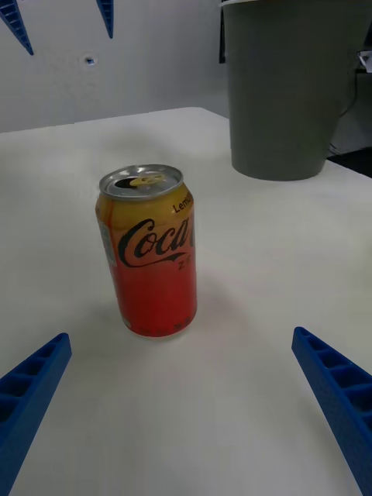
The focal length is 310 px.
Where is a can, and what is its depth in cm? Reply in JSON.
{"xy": [147, 233], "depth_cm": 18.3}
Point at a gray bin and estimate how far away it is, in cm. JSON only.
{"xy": [288, 80], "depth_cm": 39.1}
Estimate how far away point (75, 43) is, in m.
1.352
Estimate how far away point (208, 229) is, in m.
0.379
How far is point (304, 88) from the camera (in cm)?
39.5
